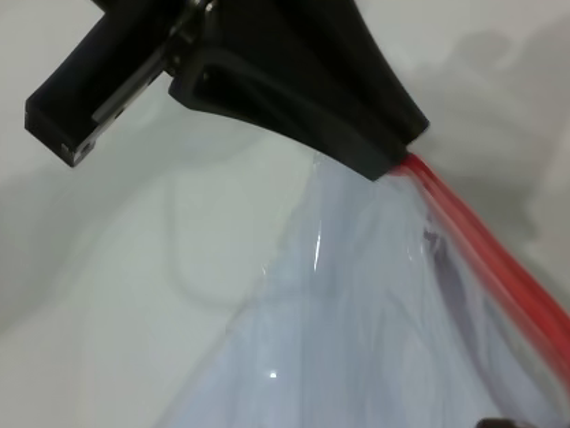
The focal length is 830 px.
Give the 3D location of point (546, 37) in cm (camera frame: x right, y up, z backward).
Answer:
(11.1, 7.5, -37.4)

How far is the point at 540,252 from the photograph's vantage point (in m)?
0.336

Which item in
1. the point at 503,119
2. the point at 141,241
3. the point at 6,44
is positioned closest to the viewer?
the point at 503,119

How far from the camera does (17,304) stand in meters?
0.502

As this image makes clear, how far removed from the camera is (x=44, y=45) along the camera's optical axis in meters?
0.609

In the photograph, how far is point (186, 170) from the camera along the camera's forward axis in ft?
1.547

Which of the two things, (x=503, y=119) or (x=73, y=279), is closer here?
(x=503, y=119)

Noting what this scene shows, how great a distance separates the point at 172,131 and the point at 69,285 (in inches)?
4.33

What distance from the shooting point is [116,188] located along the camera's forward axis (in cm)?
49.9

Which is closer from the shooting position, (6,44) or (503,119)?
(503,119)

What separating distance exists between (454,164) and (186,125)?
0.574 ft

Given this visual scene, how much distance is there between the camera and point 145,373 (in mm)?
423

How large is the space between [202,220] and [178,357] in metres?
0.077

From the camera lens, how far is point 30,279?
0.506m

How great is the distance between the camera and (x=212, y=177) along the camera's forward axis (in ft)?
1.501

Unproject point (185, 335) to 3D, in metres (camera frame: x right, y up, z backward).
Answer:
(-0.051, -0.062, -0.420)

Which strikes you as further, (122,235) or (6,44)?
(6,44)

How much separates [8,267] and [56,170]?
0.071 meters

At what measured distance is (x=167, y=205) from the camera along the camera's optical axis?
18.41 inches

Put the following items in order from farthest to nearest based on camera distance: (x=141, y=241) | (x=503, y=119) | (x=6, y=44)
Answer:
(x=6, y=44), (x=141, y=241), (x=503, y=119)

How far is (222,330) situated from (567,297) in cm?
16.4

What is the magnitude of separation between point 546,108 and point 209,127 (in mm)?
188

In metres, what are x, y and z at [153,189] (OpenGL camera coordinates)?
(-0.076, 0.014, -0.480)
